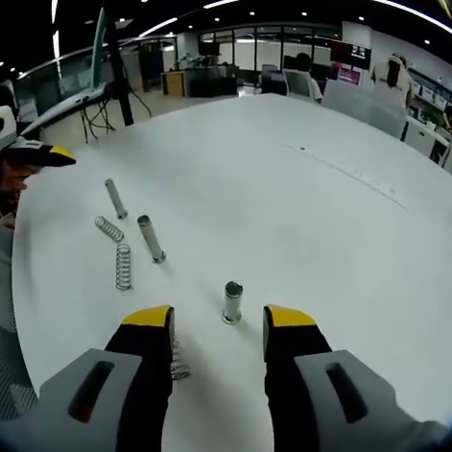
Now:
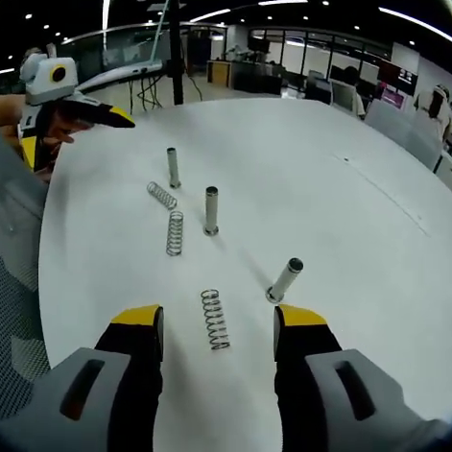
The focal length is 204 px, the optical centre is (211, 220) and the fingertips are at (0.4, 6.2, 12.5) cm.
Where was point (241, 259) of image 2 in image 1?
[190, 283]
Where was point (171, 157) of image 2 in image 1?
[111, 189]
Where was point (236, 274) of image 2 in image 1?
[187, 301]
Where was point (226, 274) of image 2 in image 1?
[177, 302]
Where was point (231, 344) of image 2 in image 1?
[192, 372]
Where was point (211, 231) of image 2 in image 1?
[159, 258]
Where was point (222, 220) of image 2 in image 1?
[169, 244]
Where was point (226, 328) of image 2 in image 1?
[182, 358]
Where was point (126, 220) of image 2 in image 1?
[79, 259]
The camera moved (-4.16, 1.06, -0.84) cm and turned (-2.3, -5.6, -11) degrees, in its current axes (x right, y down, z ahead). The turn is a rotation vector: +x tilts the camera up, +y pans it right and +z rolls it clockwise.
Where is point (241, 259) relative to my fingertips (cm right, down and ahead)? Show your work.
Same point in image 1: (190, 283)
Lens distortion: small
Corrected for the turn = (190, 283) rotated by (2.3, 5.6, 11) degrees = (199, 271)
Disparity in x = 199 - 241 = -42 px
Pixels from centre = 199 - 211 = -12 px
Depth = (focal length × move right - pixels from centre × move ahead) / disparity = (204 × (-4.16) - (-12) × (-0.84)) / (-42) = (-848.64 - 10.08) / (-42) = -858.72 / (-42) = 20.4 cm
Right of the camera = (x - centre x) × depth / focal length = (241 - 211) × 20.4 / 204 = 3.0 cm
Down from the camera = (y - centre y) × depth / focal length = (259 - 220) × 20.4 / 204 = 3.9 cm
From the fingertips = (right, down, depth) - fingertips = (3.0, 3.9, 20.4) - (0.4, 6.2, 12.5) = (2.6, -2.3, 7.9) cm
Is that point where the fingertips would close? no
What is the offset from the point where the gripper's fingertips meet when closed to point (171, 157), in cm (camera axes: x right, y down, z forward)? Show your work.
Same point in image 1: (111, 189)
Lens distortion: too large to triangulate
Depth ≈ 24.6 cm
Right of the camera ≈ -5.1 cm
Down from the camera ≈ -8.0 cm
From the fingertips = (right, down, depth) - fingertips = (-5.1, -8.0, 24.6) - (0.4, 6.2, 12.5) = (-5.5, -14.2, 12.1) cm
Is that point where the fingertips would close? no
